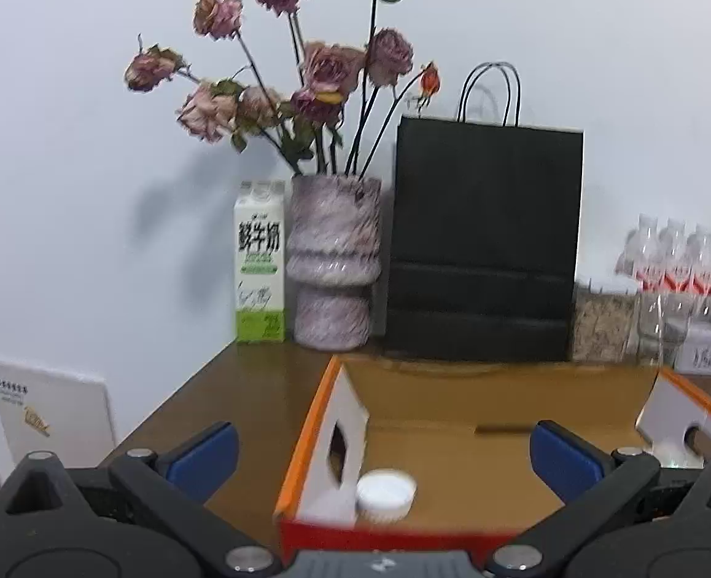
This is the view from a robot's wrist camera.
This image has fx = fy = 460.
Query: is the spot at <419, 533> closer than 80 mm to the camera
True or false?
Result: false
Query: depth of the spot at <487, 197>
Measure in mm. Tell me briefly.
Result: The scene depth at the spot at <487, 197> is 581 mm.
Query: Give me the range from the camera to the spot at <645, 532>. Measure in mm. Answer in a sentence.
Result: The camera is separated from the spot at <645, 532> by 54 mm.
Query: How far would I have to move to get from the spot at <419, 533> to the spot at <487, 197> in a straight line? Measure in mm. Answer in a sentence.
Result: The spot at <419, 533> and the spot at <487, 197> are 482 mm apart.
